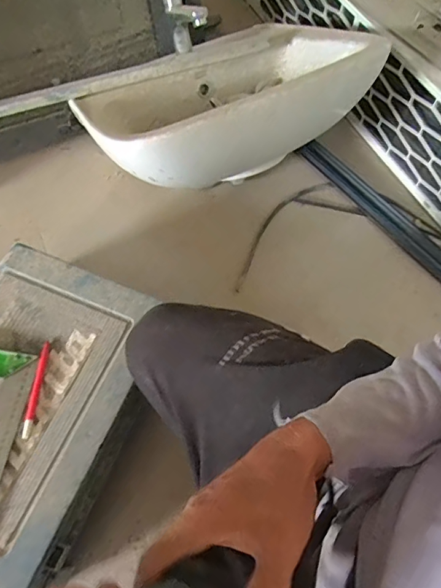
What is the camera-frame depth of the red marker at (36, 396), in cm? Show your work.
Edge pixels: (47, 341), (24, 440)
Physical span across the line of sight ~ 14.1 cm
Apparent span = sqrt((47 - 24)**2 + (440 - 341)**2) = 102 px
Focal length ~ 440 px
Depth = focal length * physical span / apparent span = 440 * 14.1 / 102 = 60.8 cm
